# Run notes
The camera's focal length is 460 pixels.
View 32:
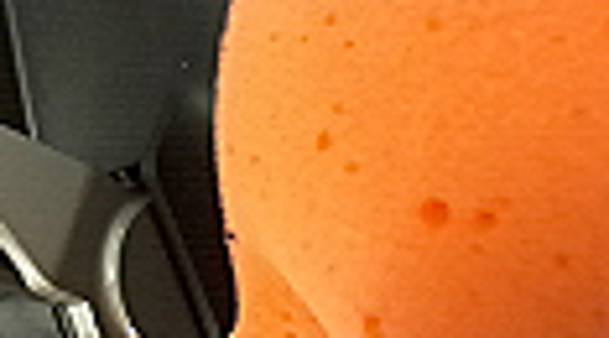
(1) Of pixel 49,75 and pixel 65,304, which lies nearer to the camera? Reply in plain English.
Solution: pixel 65,304
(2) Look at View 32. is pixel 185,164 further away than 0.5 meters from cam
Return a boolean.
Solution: False
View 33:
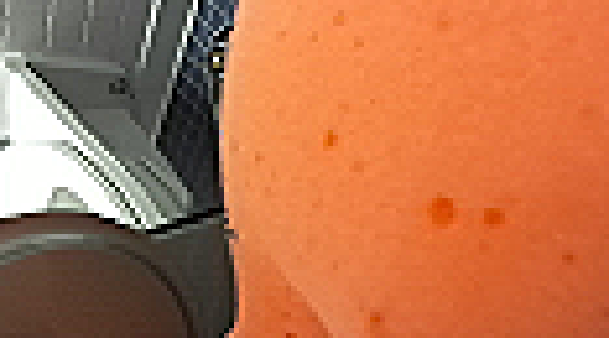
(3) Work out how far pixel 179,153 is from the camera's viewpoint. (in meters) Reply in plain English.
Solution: Roughly 1.248 meters.
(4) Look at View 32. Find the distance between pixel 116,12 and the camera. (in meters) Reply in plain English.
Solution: It's 0.369 meters away.
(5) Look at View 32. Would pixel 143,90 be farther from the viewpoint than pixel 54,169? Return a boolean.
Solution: True
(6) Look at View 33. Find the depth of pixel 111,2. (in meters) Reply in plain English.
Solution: Pixel 111,2 sits about 0.991 meters away.
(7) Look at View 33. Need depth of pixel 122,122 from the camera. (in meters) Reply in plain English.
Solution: It's about 1.058 meters away.
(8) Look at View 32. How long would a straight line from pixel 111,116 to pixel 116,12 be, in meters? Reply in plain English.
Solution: Around 0.084 meters, point to point.
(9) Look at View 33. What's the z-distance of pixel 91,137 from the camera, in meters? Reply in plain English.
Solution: 0.835 meters from the camera.
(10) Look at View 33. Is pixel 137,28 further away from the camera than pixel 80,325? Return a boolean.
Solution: True
